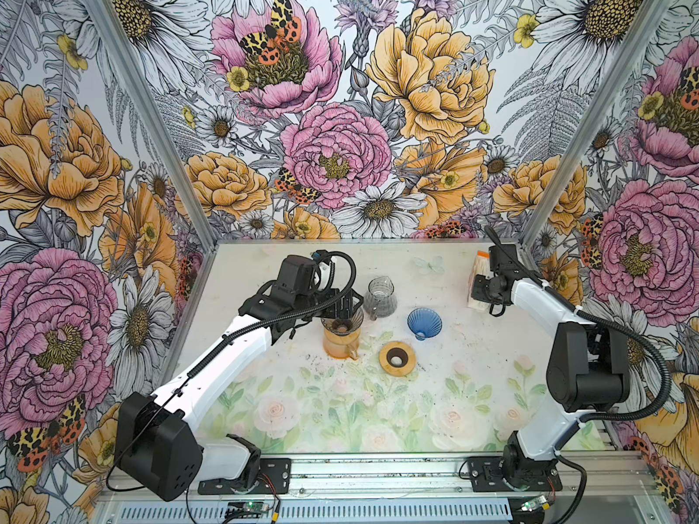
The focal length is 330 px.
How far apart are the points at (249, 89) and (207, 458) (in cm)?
85.1
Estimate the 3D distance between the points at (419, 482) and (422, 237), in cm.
81.7
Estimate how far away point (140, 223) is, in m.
0.879
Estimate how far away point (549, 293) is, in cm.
61.1
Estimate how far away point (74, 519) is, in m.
0.667
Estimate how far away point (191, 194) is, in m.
1.094
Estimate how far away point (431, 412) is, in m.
0.852
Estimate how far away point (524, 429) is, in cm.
65.6
